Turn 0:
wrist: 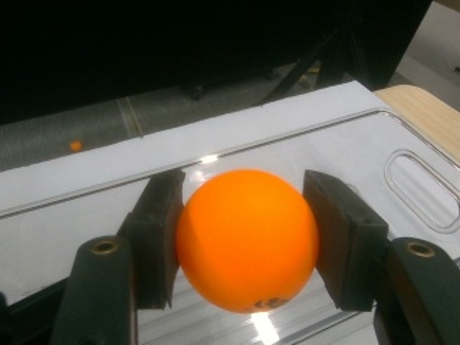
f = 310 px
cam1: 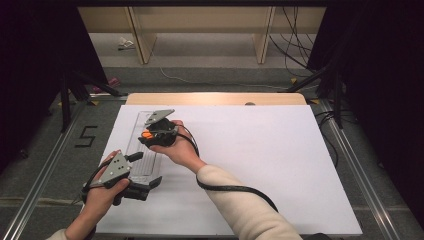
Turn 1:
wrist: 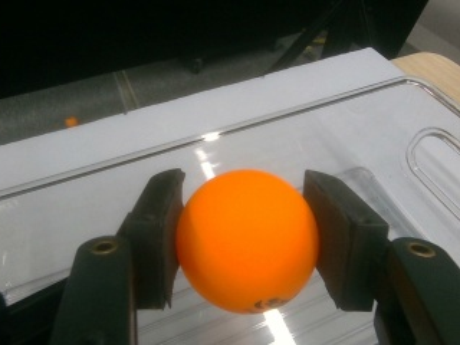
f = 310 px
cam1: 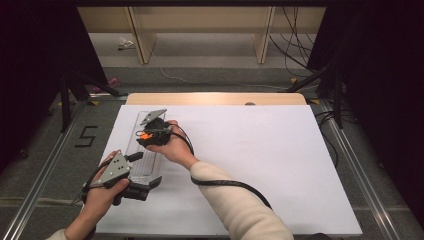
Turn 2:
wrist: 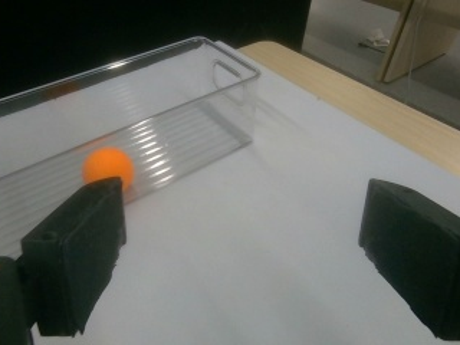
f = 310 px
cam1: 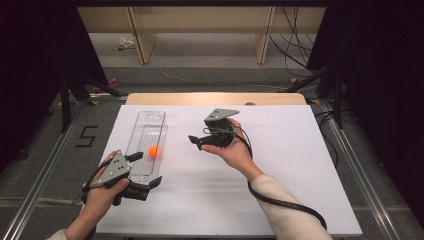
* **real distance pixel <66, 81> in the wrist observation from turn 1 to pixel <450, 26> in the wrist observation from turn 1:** 196 cm
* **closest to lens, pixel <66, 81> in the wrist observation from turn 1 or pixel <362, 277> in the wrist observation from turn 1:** Pixel <362, 277> in the wrist observation from turn 1
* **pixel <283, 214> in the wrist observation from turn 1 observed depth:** 7 cm
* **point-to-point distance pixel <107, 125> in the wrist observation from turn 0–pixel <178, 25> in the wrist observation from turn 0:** 50 cm
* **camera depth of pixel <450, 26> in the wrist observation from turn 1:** 174 cm
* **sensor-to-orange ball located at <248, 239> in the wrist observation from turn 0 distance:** 7 cm
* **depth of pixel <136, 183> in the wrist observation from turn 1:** 20 cm
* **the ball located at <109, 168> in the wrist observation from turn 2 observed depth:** 23 cm
